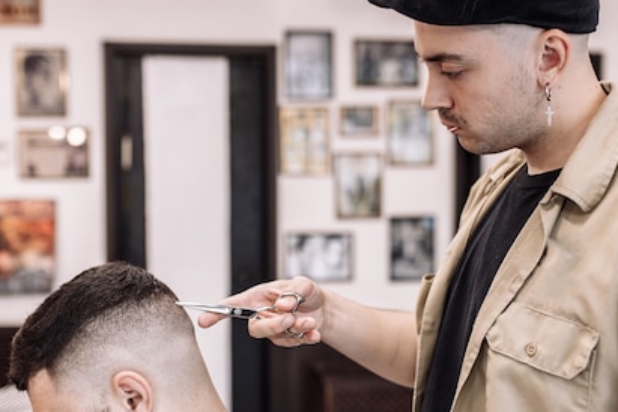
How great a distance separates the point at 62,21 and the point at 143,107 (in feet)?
1.73

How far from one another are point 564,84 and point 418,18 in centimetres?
22

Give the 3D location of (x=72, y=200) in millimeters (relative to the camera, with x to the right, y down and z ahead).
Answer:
(-1096, -24, 4154)

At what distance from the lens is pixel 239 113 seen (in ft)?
14.1

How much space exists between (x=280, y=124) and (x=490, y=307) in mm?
3071

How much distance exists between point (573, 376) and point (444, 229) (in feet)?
10.7

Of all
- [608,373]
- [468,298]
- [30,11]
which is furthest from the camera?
[30,11]

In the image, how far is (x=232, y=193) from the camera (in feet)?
14.1

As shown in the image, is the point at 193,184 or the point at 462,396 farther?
the point at 193,184

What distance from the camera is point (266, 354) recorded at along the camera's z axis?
430 centimetres

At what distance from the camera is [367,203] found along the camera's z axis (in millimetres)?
4294

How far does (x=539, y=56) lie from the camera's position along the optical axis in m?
1.19

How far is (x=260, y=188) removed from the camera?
433 centimetres

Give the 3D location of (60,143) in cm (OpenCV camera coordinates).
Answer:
(-114, -29, 413)

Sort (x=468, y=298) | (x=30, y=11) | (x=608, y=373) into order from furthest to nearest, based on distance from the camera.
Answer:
(x=30, y=11) > (x=468, y=298) > (x=608, y=373)

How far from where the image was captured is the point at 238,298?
4.93ft

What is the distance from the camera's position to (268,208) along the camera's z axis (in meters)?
4.26

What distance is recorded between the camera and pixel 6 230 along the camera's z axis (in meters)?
4.11

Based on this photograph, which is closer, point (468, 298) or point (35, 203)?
point (468, 298)

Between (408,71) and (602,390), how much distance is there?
331 centimetres

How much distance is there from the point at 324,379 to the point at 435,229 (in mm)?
952

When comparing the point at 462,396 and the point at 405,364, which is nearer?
the point at 462,396

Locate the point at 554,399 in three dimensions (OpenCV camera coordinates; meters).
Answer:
(0.31, 0.24, 1.12)
